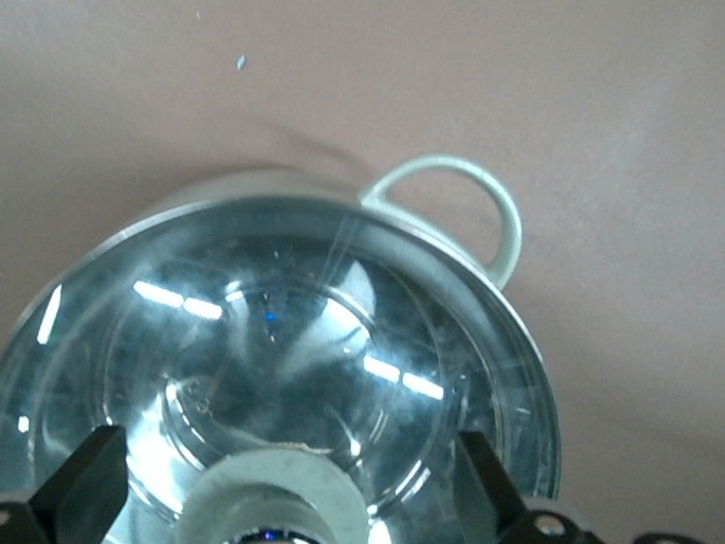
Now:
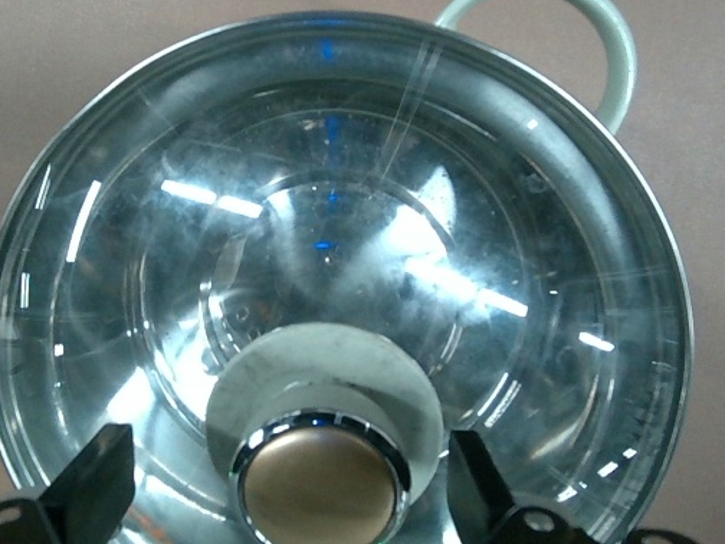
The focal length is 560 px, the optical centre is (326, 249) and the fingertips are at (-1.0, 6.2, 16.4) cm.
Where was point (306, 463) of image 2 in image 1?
out of view
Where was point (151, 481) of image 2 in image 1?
out of view
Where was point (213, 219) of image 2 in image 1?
[178, 320]
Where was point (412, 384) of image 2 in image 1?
[345, 493]
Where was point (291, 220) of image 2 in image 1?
[244, 320]
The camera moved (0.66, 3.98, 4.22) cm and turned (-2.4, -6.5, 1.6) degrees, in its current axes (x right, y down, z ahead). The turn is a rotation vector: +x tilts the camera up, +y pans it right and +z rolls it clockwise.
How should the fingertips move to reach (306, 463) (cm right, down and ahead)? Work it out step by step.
In image 1: out of view, so can't triangulate
Estimated depth ≈ 12.9 cm
Right of the camera = (x - centre x) × depth / focal length = (306 - 326) × 12.9 / 560 = -0.5 cm
Down from the camera = (y - centre y) × depth / focal length = (463 - 249) × 12.9 / 560 = 4.9 cm
From the fingertips = (right, down, depth) - fingertips = (-0.5, 4.9, 12.9) - (-1.0, 6.2, 16.4) = (0.5, -1.3, -3.5) cm
Would closing now pinch that exact spot? maybe
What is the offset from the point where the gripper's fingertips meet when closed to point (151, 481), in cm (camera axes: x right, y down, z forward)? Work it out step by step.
In image 1: out of view, so can't triangulate
Estimated depth ≈ 20.9 cm
Right of the camera = (x - centre x) × depth / focal length = (151 - 326) × 20.9 / 560 = -6.5 cm
Down from the camera = (y - centre y) × depth / focal length = (481 - 249) × 20.9 / 560 = 8.7 cm
From the fingertips = (right, down, depth) - fingertips = (-6.5, 8.7, 20.9) - (-1.0, 6.2, 16.4) = (-5.5, 2.5, 4.5) cm
Would closing now pinch that exact spot? no
